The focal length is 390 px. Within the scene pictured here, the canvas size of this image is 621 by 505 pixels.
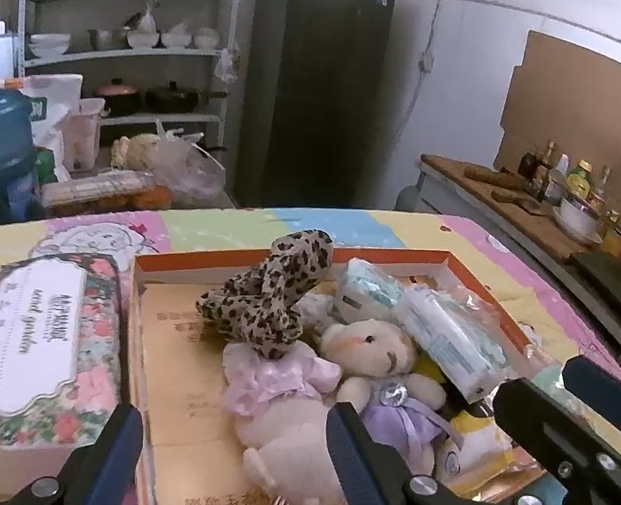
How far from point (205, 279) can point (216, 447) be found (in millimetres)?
139

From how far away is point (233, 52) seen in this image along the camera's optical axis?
1638 millimetres

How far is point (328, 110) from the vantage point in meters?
1.84

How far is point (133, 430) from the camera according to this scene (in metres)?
0.09

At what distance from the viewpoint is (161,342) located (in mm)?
232

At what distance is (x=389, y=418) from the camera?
0.581ft

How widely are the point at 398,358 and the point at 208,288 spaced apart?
15.5cm

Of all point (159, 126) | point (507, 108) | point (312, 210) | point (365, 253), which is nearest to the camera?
point (365, 253)

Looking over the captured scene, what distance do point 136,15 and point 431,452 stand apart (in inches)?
82.91

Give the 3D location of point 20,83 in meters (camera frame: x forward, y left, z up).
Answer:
(0.813, 0.804, 0.549)

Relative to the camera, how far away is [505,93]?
1418 millimetres

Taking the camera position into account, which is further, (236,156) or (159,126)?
(236,156)

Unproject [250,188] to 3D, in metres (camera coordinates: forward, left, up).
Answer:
(2.058, 0.319, 0.352)

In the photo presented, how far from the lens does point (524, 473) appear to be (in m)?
0.18

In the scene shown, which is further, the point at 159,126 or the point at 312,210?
the point at 159,126

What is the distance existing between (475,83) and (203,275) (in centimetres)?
173.7

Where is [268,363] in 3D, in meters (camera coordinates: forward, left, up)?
(0.192, 0.021, -0.057)

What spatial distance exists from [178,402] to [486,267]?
1.306 feet

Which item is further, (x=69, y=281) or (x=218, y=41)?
(x=218, y=41)

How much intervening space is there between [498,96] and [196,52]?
1.37 m

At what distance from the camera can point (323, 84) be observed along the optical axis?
1758 mm

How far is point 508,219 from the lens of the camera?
903 millimetres

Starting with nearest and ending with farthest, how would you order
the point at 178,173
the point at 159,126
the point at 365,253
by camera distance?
the point at 365,253 < the point at 178,173 < the point at 159,126
